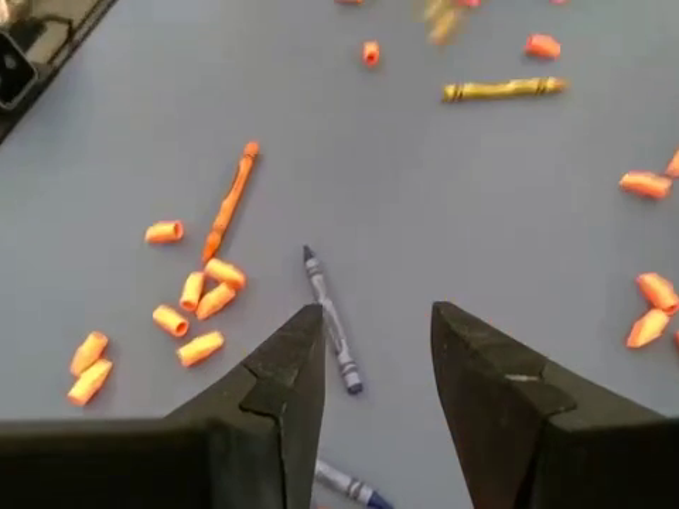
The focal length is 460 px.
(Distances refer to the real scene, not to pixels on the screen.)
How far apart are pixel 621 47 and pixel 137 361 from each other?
0.413 meters

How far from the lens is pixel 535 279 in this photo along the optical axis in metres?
0.270

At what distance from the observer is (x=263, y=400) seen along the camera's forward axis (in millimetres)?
63

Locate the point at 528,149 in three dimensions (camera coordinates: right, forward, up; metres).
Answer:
(0.129, 0.315, 0.072)

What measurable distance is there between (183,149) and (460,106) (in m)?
0.203

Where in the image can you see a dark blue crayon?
(333, 318)

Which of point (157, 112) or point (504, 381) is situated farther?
point (157, 112)

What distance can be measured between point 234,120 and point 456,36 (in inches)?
7.57

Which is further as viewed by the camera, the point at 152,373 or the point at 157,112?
the point at 157,112

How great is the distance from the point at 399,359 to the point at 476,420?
0.173 meters

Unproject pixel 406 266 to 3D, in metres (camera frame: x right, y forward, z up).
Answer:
(0.040, 0.277, -0.007)

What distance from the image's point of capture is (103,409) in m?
0.244

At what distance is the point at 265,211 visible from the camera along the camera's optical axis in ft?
0.986

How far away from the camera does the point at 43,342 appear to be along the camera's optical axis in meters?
0.262

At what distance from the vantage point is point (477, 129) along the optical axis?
1.068 feet

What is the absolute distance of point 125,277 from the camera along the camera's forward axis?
11.06 inches

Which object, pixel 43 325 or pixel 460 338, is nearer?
pixel 460 338

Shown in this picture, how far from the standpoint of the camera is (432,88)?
1.137ft
